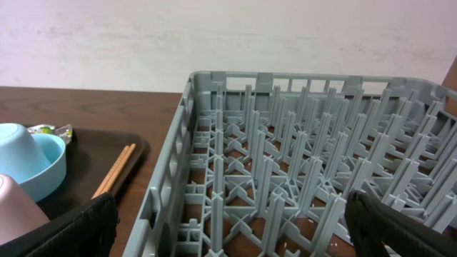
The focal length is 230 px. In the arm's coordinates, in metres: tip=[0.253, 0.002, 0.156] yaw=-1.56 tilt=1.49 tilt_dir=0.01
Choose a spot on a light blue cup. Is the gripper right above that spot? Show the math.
Light blue cup: at (32, 153)
Spot straight below the gripper: below the image
Gap right in the image ≈ -0.240 m
Gap up in the image ≈ 0.167 m
Image right, in the arm's axes = (cos(yaw), sin(yaw)) = (cos(-1.56), sin(-1.56)) = (0.011, -1.000)
Image up, in the arm's axes = (-sin(yaw), cos(yaw)) = (1.000, 0.011)
Move = gap right * image right + gap up * image up = -0.240 * (0.011, -1.000) + 0.167 * (1.000, 0.011) = (0.164, 0.242) m
Goal = tip + move = (0.253, 0.002) + (0.164, 0.242) = (0.417, 0.244) m
Distance to move = sqrt(0.164^2 + 0.242^2) = 0.292 m
Lined up (within 0.02 m)? 0.292 >= 0.02, so no
